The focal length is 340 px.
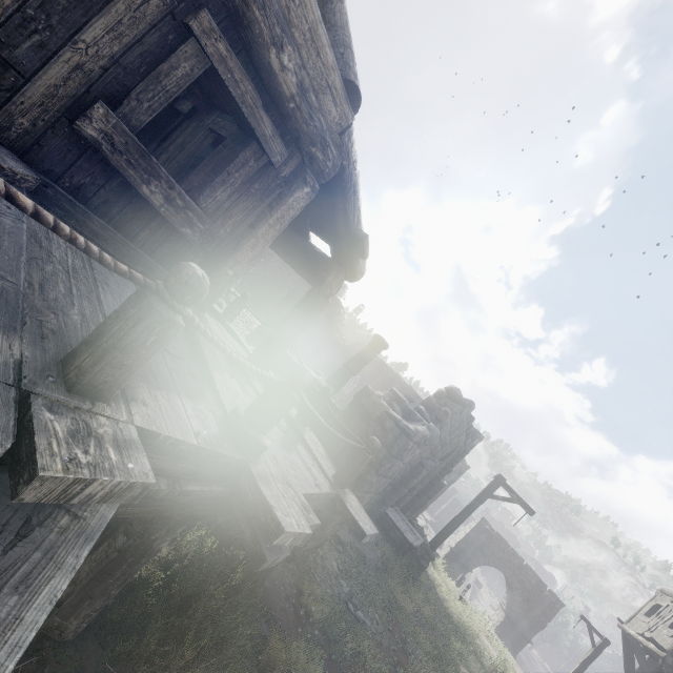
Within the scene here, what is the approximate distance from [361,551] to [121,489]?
9160 millimetres

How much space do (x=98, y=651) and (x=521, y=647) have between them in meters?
34.5

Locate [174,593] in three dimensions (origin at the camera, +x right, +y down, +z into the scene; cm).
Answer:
(-167, 265, 347)

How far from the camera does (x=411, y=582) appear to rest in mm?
10141

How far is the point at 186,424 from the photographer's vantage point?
84.9 inches

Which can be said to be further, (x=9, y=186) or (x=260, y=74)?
(x=260, y=74)

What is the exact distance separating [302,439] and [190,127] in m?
5.18

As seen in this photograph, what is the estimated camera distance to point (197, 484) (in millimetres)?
2279

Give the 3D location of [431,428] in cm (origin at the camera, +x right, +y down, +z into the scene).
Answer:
(196, 190, 694)

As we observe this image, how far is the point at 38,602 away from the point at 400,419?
19.0ft

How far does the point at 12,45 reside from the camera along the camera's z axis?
7.32 ft

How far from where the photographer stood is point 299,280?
3117cm

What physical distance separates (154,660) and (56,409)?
9.37 ft

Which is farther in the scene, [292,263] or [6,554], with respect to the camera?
[292,263]

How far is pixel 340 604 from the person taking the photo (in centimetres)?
618

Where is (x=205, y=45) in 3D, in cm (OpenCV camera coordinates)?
(-107, -238, 275)

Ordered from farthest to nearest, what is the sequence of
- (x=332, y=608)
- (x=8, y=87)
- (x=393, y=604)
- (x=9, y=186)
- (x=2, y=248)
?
(x=393, y=604), (x=332, y=608), (x=8, y=87), (x=2, y=248), (x=9, y=186)

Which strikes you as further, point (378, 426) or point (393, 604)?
point (393, 604)

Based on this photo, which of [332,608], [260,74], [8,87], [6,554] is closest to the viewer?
[6,554]

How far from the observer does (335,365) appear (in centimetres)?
4041

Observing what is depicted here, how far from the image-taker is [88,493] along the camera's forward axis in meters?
1.25

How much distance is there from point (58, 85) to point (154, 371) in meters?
2.23

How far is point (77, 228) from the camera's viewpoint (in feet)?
9.75
